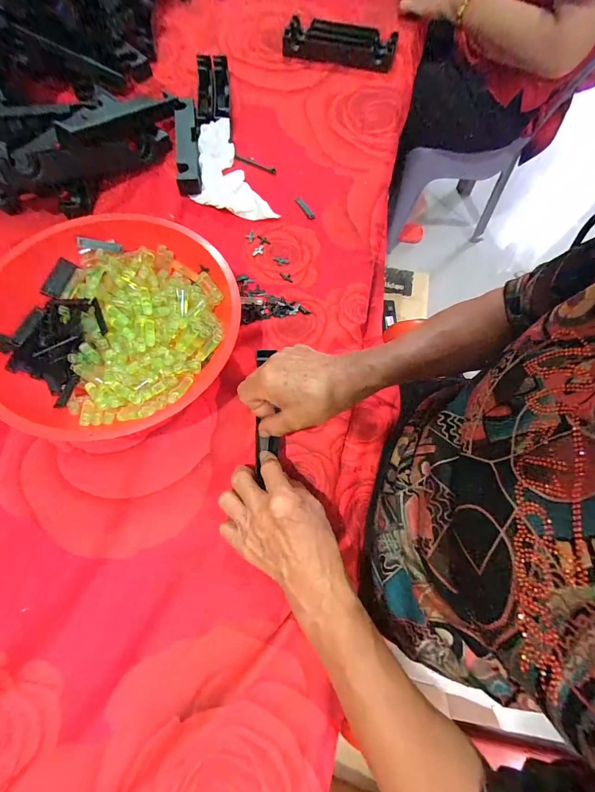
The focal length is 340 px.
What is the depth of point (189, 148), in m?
0.479
